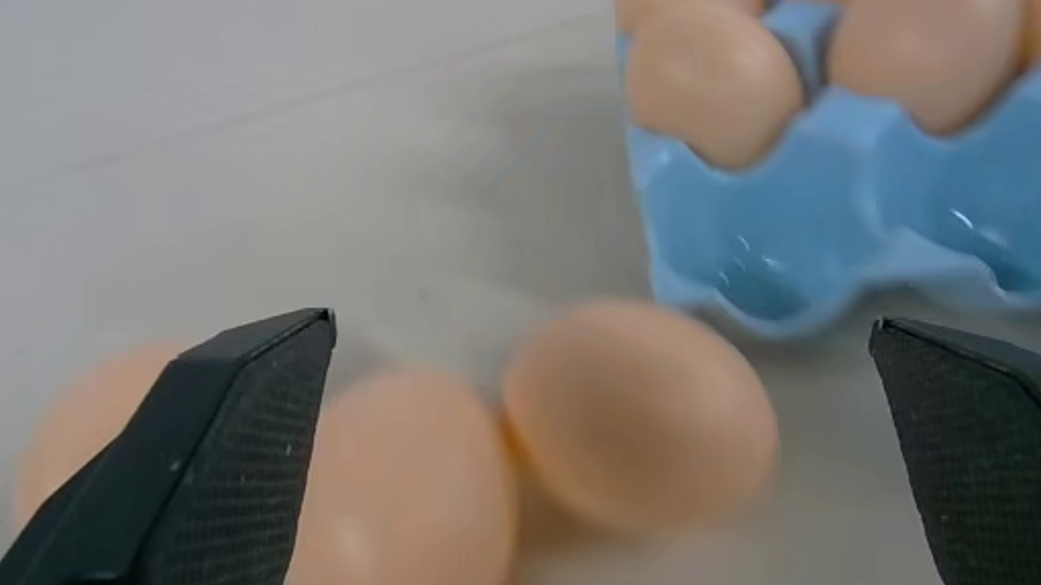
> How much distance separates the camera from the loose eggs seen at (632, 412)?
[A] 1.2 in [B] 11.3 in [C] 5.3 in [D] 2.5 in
C
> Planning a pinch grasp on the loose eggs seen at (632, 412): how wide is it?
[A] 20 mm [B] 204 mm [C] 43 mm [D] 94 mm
C
